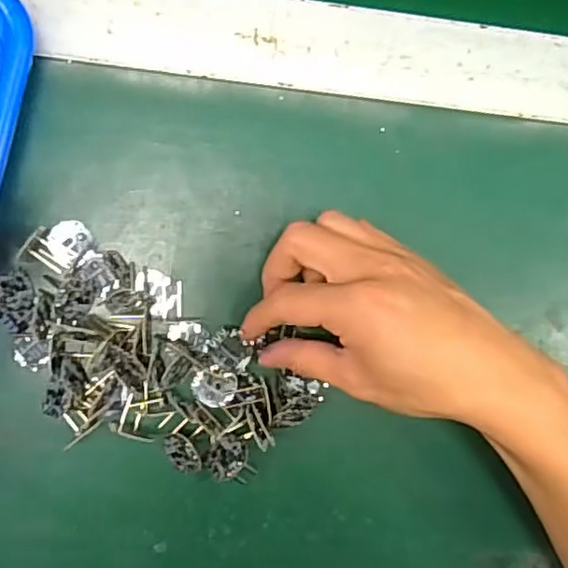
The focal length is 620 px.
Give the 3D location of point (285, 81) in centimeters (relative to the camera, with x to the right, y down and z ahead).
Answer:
(0.0, -11.2, 34.3)

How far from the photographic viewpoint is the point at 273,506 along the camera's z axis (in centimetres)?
35.1

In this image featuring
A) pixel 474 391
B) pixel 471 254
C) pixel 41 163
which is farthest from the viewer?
pixel 471 254

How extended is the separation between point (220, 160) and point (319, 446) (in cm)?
17.1

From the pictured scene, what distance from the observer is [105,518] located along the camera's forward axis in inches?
13.28

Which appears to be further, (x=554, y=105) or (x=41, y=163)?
(x=554, y=105)

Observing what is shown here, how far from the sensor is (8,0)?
11.58 inches

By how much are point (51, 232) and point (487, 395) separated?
0.231m

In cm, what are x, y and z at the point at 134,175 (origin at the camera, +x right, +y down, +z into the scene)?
(-8.3, -6.0, 33.7)

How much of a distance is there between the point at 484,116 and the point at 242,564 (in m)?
0.286

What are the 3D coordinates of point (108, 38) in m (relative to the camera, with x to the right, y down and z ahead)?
(-0.094, -0.131, 0.327)

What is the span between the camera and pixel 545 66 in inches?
14.36

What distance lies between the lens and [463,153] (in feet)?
1.182

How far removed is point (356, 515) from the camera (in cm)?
35.5

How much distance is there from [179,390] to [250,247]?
8.8cm

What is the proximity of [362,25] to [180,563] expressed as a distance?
31.4 cm

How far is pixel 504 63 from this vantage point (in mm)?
361

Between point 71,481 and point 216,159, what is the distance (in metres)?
0.193

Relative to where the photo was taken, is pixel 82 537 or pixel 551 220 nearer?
pixel 82 537

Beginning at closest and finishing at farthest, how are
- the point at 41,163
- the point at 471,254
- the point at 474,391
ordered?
the point at 474,391 → the point at 41,163 → the point at 471,254

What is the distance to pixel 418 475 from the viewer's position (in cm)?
35.9

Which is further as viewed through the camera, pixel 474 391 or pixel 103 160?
pixel 103 160

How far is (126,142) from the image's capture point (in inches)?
13.21
